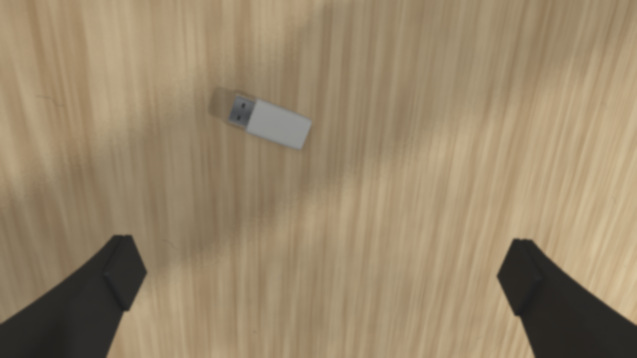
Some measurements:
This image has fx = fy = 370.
<question>How far is the spot at (395, 214) from where the picture was taken? Reply in plain English.</question>
<answer>I'd say 272mm.</answer>
<question>Give me the range from the camera to the plug at (269, 121). Reply in plain English.</question>
<answer>Depth: 211mm.</answer>
<question>Camera-wise, the spot at (4, 204) or the spot at (303, 281), which is closer? Reply in plain English.</question>
<answer>I'd say the spot at (4, 204).</answer>
<question>I'm checking: the spot at (36, 129) further than 120mm from the camera? (Y/N)</question>
<answer>Y</answer>
<question>Tell me the distance from the camera to the spot at (46, 49). Reply in plain English.</question>
<answer>I'd say 177mm.</answer>
<question>Next, the distance between the plug at (269, 121) and the spot at (46, 49). Reply in plain English.</question>
<answer>It comes to 110mm.</answer>
<question>Find the distance between the spot at (106, 88) and the camera. Reply in plain English.</question>
<answer>Looks like 190mm.</answer>
